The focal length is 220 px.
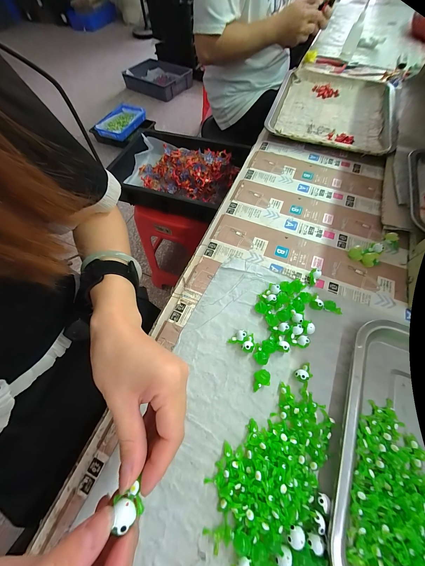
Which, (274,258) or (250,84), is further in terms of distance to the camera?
(250,84)

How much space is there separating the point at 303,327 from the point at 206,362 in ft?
0.42

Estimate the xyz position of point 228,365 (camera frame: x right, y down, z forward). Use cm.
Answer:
(2.0, 10.1, 26.5)

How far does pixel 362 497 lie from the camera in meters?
0.20

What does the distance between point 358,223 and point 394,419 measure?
285mm

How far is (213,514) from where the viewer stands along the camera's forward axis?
20.6 centimetres

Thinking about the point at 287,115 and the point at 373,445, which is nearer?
the point at 373,445

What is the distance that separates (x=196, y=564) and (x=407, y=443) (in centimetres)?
23.5

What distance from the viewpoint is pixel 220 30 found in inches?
24.59

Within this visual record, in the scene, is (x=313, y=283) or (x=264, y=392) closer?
(x=264, y=392)

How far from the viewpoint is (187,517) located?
20.6cm

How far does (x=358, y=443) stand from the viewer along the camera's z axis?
8.86 inches

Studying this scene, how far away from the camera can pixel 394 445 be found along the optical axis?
0.22m

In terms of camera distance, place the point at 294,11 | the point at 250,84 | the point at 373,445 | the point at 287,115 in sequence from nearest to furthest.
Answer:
the point at 373,445
the point at 287,115
the point at 294,11
the point at 250,84

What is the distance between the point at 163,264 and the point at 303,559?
1253mm

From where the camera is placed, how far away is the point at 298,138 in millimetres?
441

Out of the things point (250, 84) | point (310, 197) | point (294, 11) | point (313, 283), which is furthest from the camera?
point (250, 84)

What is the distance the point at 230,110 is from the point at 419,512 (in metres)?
1.14

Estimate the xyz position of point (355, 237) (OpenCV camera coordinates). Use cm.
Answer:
(23.3, -7.4, 35.1)

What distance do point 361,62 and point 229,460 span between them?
3.280 ft

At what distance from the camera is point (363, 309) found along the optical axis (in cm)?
29.5

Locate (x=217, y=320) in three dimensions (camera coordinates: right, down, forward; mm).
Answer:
(7, 51, 291)

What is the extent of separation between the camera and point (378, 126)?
480mm
